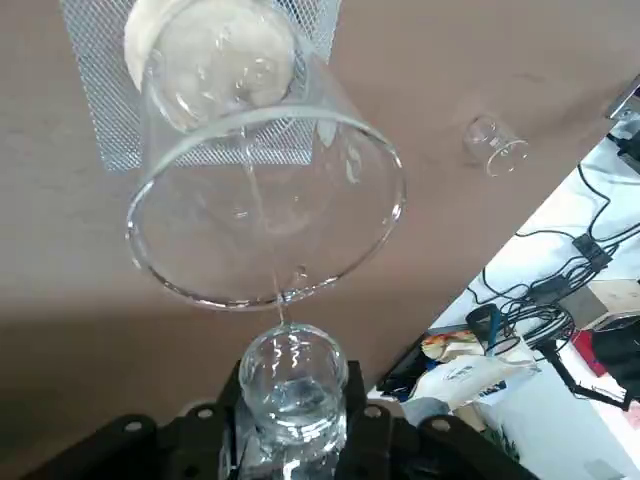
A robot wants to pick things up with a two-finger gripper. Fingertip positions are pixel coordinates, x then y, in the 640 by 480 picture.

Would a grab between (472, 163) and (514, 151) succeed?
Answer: Yes

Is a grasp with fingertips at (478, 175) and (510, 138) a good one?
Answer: No

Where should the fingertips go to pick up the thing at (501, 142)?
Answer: [[478, 151], [525, 138]]

